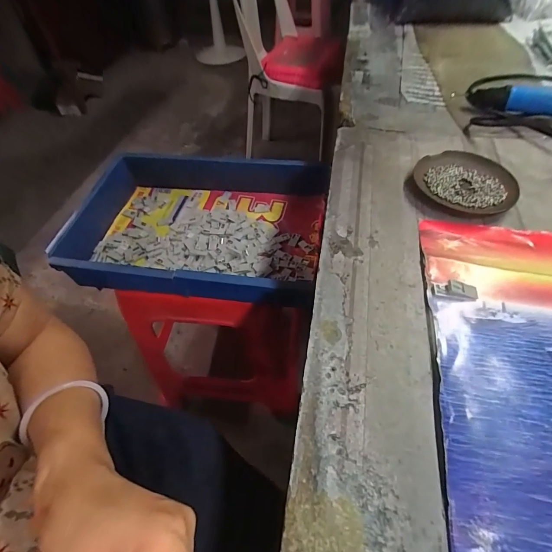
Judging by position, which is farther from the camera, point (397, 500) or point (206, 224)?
point (206, 224)

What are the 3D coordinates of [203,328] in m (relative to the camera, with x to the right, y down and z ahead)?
(-0.225, 0.164, 1.039)

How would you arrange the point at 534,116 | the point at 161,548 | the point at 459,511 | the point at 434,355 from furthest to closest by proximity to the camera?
the point at 534,116 → the point at 434,355 → the point at 459,511 → the point at 161,548

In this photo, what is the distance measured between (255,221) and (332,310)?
0.357m

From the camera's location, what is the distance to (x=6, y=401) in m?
0.256

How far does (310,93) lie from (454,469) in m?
1.197

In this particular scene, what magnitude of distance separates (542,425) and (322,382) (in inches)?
6.38

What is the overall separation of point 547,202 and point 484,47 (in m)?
0.531

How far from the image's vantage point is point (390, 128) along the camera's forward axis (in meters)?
0.502

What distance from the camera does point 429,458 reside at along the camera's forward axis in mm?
232

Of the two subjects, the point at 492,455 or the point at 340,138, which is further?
the point at 340,138

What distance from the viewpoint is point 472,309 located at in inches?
11.97

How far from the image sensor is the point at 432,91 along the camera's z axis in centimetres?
56.8

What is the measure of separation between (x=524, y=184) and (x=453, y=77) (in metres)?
0.457

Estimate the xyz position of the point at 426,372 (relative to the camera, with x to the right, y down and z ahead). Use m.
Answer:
(0.121, 0.078, 0.269)

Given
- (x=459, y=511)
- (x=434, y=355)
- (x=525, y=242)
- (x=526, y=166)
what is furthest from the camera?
(x=526, y=166)

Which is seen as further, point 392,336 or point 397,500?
point 392,336

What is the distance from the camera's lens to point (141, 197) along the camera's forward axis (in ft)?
2.244

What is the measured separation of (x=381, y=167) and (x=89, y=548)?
0.462 meters

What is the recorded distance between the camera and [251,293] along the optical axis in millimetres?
475

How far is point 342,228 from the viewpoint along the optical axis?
37.0 centimetres

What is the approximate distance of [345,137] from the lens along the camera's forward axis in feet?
1.577

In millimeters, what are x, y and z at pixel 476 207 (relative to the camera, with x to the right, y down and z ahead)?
(229, -78, 379)
